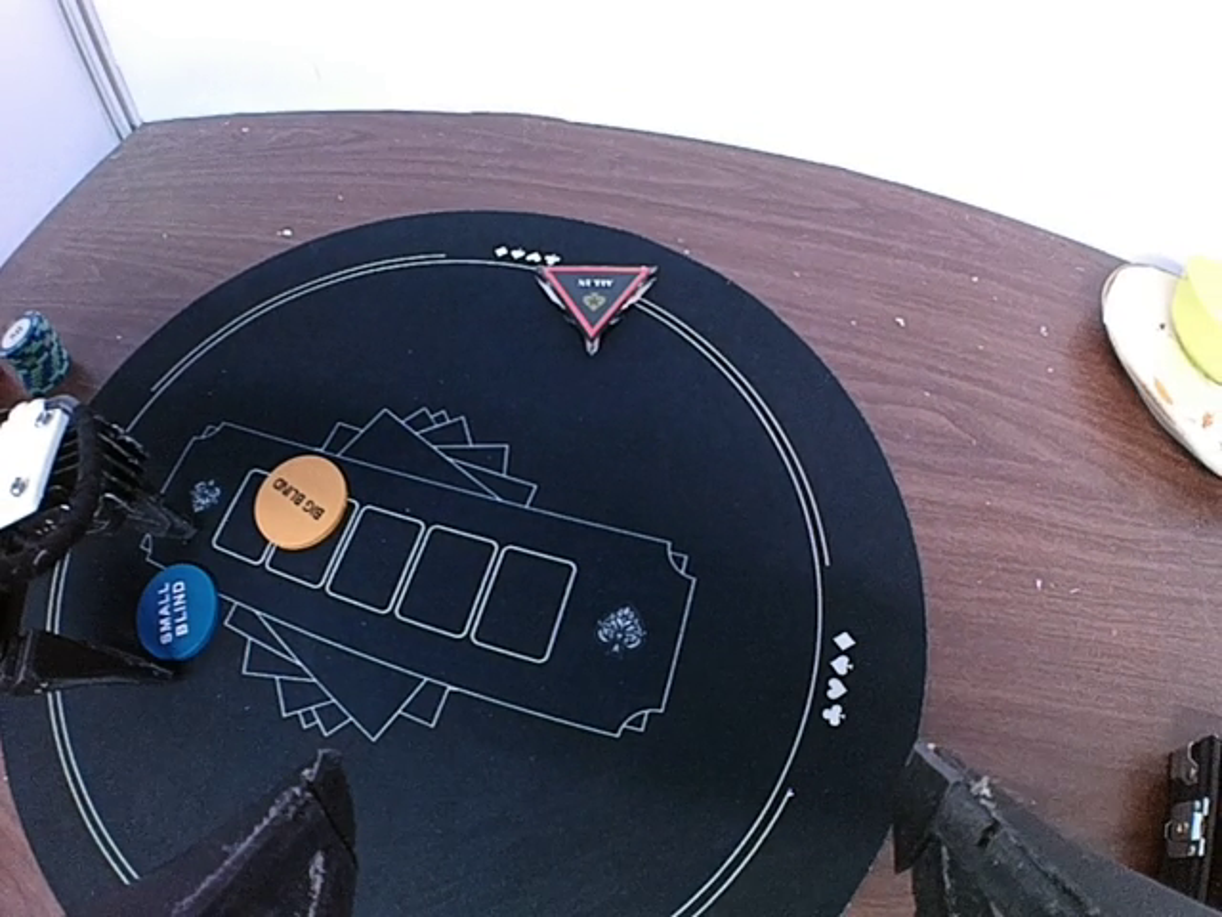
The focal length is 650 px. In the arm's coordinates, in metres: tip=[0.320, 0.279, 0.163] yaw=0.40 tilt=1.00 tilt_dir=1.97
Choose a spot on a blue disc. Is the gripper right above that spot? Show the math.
Blue disc: pixel (180, 606)
Where the gripper would land: (632, 822)
Offset right in the picture ≈ -0.209 m
Offset up in the picture ≈ 0.075 m
Picture right, in the arm's axes = (cos(yaw), sin(yaw)) = (cos(0.40), sin(0.40)) = (0.921, 0.389)
Picture up, in the arm's axes = (-sin(yaw), cos(yaw)) = (-0.389, 0.921)
Move = offset right · picture right + offset up · picture up = -0.209 · (0.921, 0.389) + 0.075 · (-0.389, 0.921) = (-0.222, -0.012) m
Target = tip + move = (0.320, 0.279) + (-0.222, -0.012) = (0.098, 0.267) m
Distance to move = √((-0.222)² + (-0.012)²) = 0.222 m
Lined up (within 0.02 m)? 0.222 ≥ 0.02, so no
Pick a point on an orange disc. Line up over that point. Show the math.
Orange disc: pixel (302, 495)
Where the gripper would land: (632, 822)
Offset right in the picture ≈ -0.154 m
Offset up in the picture ≈ 0.137 m
Picture right, in the arm's axes = (cos(yaw), sin(yaw)) = (cos(0.40), sin(0.40)) = (0.921, 0.389)
Picture up, in the arm's axes = (-sin(yaw), cos(yaw)) = (-0.389, 0.921)
Move = offset right · picture right + offset up · picture up = -0.154 · (0.921, 0.389) + 0.137 · (-0.389, 0.921) = (-0.195, 0.066) m
Target = tip + move = (0.320, 0.279) + (-0.195, 0.066) = (0.125, 0.345) m
Distance to move = √((-0.195)² + 0.066²) = 0.206 m
Lined up already (within 0.02 m)? 0.206 ≥ 0.02, so no
